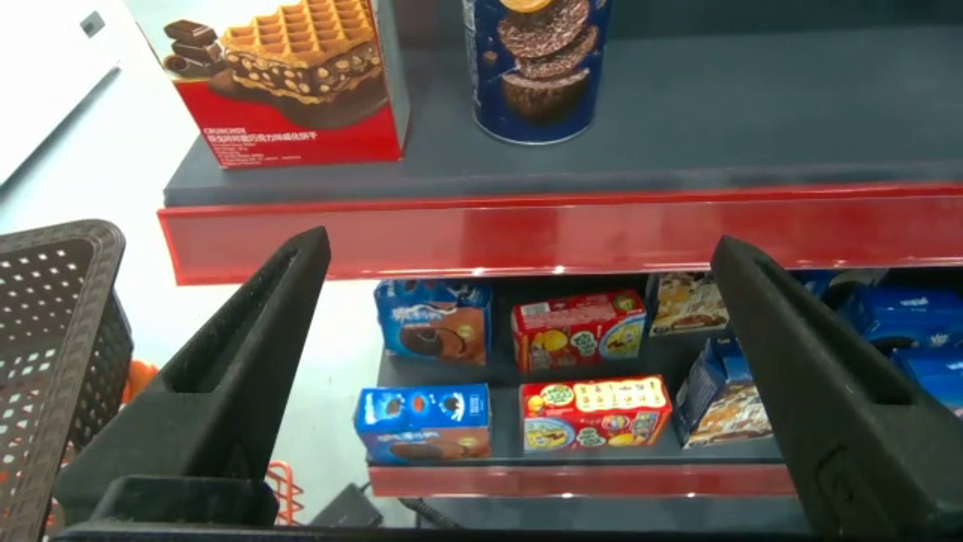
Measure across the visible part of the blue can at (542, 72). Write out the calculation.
Physical size ≈ 6.3 cm
Edges: (471, 72), (601, 72)
Apparent size = 601 − 471 = 130 px
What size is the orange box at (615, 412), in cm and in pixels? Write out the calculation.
Physical size ≈ 14.7 cm
Edges: (523, 418), (672, 409)
Apparent size = √((672 − 523)² + (418 − 409)²) = 149 px
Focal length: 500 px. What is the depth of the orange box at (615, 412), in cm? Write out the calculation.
Depth = focal length × physical size ÷ apparent size = 500 × 14.7 ÷ 149 = 49.3 cm
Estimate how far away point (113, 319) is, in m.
0.318
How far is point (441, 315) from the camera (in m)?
0.579
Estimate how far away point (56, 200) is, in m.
1.886
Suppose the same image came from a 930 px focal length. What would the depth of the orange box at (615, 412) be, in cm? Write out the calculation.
Depth = focal length × physical size ÷ apparent size = 930 × 14.7 ÷ 149 = 91.8 cm
